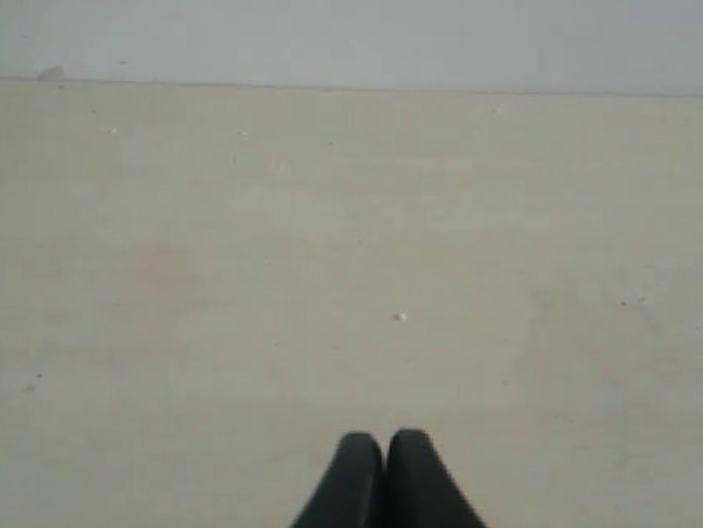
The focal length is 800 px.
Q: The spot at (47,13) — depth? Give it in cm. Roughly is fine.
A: 64 cm.
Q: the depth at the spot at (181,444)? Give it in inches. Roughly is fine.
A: 14 in.
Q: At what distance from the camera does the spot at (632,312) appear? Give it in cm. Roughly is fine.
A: 44 cm.
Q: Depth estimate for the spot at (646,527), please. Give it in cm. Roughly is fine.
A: 32 cm.
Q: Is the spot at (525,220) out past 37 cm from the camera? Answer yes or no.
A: Yes.
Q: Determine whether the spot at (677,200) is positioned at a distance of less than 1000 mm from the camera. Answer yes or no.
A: Yes.
